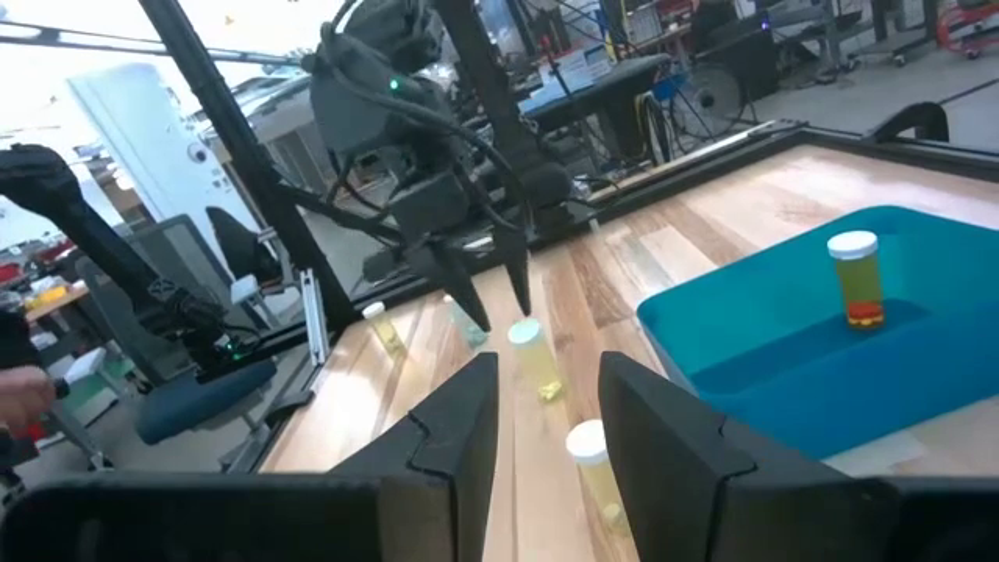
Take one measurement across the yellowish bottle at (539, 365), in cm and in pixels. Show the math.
Physical span ≈ 6.9 cm
Endpoints: (520, 322), (554, 399)
Span in the image = √((554 - 520)² + (399 - 322)²) = 84 px
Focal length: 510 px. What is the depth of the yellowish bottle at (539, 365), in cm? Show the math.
Distance from the camera = focal length × physical span / span in the image = 510 × 6.9 / 84 = 41.9 cm
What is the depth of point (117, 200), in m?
3.37
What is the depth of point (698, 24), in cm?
376.0
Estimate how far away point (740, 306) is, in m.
0.36
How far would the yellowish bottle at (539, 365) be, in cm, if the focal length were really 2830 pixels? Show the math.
Distance from the camera = focal length × physical span / span in the image = 2830 × 6.9 / 84 = 232.5 cm
